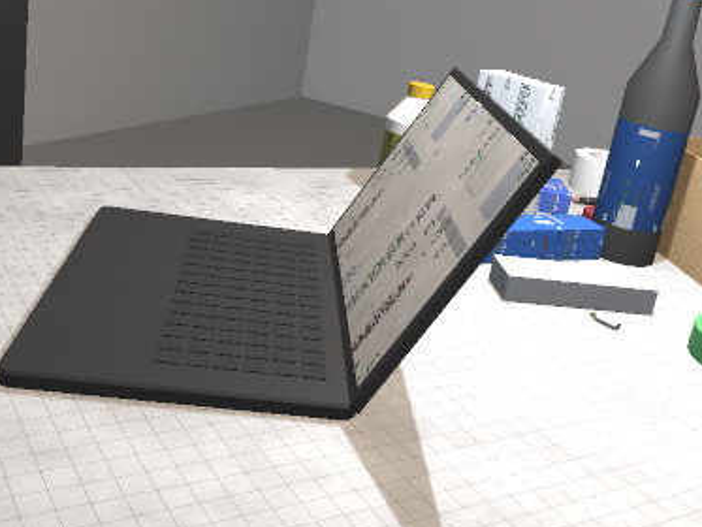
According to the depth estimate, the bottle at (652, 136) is 903 mm from the camera.
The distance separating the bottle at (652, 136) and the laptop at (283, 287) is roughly 435 mm.
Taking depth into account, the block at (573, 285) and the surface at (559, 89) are 238 mm apart.
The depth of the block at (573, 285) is 799 mm.
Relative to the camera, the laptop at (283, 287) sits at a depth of 715 mm.
